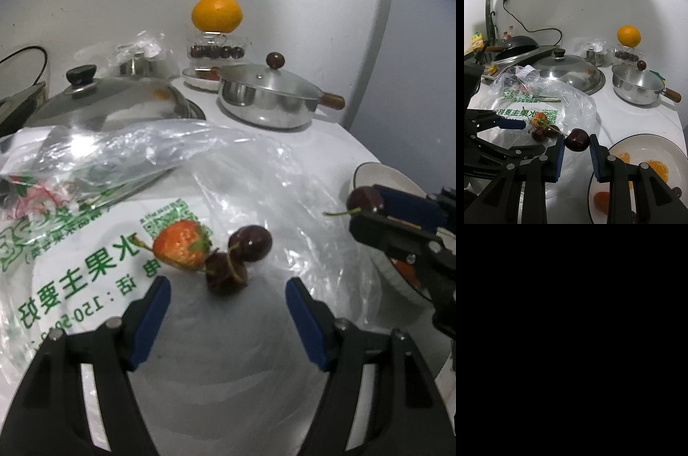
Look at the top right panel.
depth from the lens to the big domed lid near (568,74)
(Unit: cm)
Approximately 31.2 cm.

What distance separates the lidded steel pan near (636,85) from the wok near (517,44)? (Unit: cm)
Around 57.8 cm.

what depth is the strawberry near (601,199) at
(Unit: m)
I'd say 0.093 m.

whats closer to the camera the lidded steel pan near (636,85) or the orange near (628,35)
the lidded steel pan

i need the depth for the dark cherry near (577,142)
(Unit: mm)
The camera is 110 mm from the dark cherry near (577,142).

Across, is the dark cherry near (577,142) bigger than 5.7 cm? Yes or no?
no

